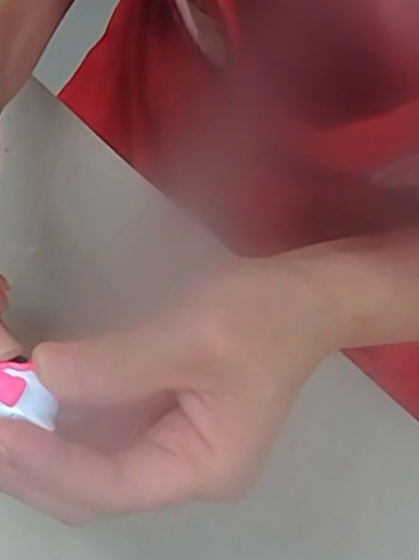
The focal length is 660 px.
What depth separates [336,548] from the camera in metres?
0.286

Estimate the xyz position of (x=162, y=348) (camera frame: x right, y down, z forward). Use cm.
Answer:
(-1.5, 2.0, 19.8)

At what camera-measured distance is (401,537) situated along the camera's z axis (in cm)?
28.8

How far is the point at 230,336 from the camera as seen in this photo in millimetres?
198

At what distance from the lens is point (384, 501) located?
29.2cm

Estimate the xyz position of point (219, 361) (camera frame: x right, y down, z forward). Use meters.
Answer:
(0.002, 0.024, 0.197)

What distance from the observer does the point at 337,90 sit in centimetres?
26.9

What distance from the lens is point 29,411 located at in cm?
18.4

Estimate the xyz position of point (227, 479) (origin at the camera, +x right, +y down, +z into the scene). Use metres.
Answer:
(0.005, 0.059, 0.198)

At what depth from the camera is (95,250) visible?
0.246 m

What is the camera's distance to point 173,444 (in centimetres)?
20.2

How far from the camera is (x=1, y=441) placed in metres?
0.174
